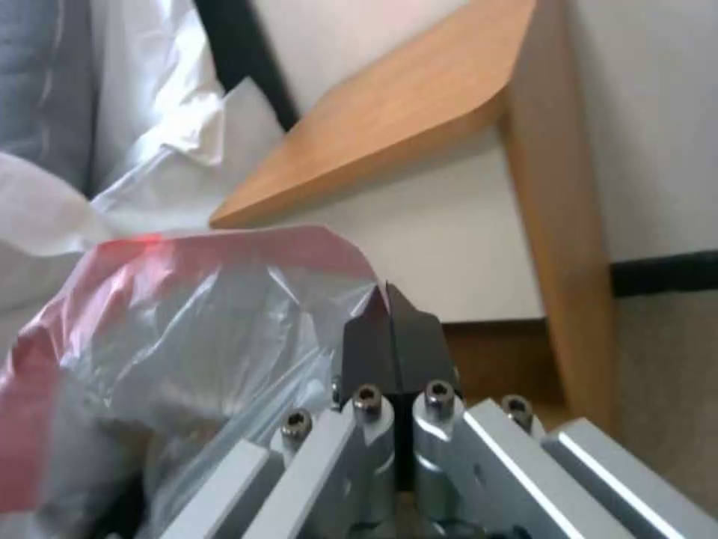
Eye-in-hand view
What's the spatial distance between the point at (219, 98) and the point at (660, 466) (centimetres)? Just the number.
75.4

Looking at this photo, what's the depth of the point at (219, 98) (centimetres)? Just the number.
62.0

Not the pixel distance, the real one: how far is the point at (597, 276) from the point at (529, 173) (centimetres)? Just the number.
31.0

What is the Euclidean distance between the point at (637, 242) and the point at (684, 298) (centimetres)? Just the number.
9.0

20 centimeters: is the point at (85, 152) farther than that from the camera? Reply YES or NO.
YES

